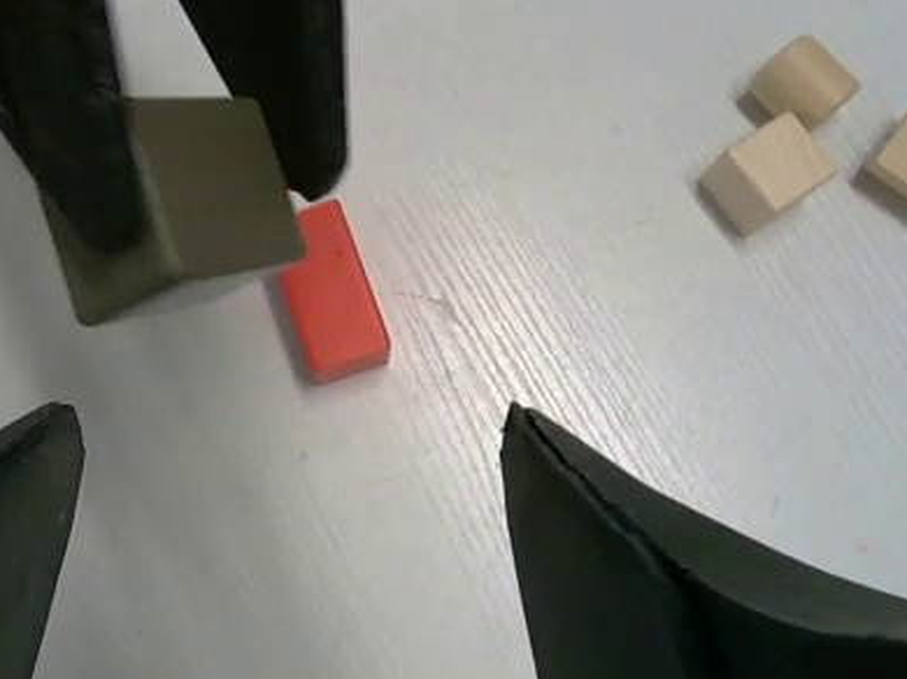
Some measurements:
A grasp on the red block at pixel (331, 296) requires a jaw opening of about 3 cm.
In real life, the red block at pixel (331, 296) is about 6 cm long.
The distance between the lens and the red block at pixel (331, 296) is 33 cm.
